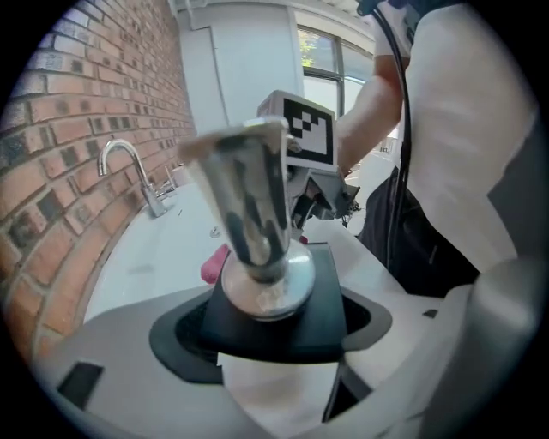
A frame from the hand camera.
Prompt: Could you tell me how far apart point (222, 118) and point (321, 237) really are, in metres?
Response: 1.86m

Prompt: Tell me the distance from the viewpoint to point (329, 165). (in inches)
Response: 4in

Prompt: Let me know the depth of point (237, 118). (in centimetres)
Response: 139cm

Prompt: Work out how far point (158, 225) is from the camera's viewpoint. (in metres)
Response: 0.32m

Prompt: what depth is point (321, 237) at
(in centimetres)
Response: 23cm

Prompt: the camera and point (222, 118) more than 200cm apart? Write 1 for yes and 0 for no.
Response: 0

